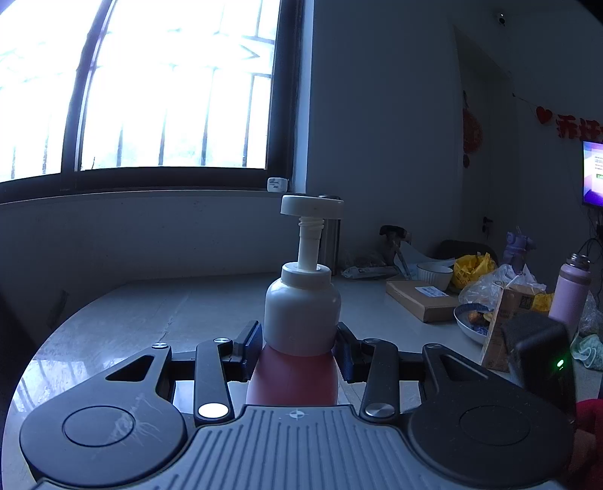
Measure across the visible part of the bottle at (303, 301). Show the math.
Actual span ≈ 3.3 cm
Edges: (265, 299), (340, 304)
Span in pixels = √((340 − 265)² + (304 − 299)²) = 75 px
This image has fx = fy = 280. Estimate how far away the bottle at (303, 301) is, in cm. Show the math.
Distance from the camera = focal length × actual span ÷ span in pixels = 280 × 3.3 ÷ 75 = 12.3 cm
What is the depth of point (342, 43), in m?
0.88
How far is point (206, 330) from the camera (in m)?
0.51
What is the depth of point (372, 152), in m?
1.02
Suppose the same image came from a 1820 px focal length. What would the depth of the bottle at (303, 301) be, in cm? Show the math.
Distance from the camera = focal length × actual span ÷ span in pixels = 1820 × 3.3 ÷ 75 = 80.1 cm
